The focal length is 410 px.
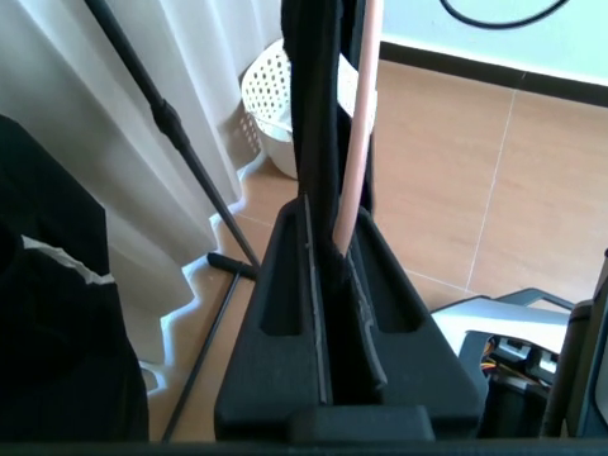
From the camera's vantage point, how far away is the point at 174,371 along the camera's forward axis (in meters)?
1.252

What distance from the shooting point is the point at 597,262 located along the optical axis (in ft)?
4.101

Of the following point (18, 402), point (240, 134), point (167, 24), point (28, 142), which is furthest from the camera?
point (240, 134)

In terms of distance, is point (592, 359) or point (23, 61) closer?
point (592, 359)

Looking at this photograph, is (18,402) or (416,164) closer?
(18,402)

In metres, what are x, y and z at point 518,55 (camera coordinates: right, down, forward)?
(0.737, -0.596, 1.426)

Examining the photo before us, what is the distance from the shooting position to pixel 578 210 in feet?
4.366

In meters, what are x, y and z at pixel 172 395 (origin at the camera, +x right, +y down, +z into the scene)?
(-0.398, 0.508, 1.226)

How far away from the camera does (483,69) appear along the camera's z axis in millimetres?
1524

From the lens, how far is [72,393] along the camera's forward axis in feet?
1.302

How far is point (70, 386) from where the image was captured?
39.6 cm

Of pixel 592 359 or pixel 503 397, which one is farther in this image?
pixel 503 397

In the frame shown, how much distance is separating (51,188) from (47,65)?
21.2 centimetres

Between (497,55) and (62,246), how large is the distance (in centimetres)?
151.7

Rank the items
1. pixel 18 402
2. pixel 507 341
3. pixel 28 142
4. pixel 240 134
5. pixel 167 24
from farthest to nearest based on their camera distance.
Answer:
pixel 240 134 > pixel 507 341 > pixel 167 24 > pixel 28 142 > pixel 18 402

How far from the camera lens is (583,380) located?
0.392 meters

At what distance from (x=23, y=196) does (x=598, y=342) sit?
2.020 ft

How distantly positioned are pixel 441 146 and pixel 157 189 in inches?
39.95

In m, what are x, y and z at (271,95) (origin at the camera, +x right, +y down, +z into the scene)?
(-0.114, -0.460, 1.423)

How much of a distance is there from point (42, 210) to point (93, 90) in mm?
294

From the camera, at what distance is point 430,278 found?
129.4cm

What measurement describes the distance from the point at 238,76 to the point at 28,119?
66.4 cm

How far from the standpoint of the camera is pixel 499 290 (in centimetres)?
125.1
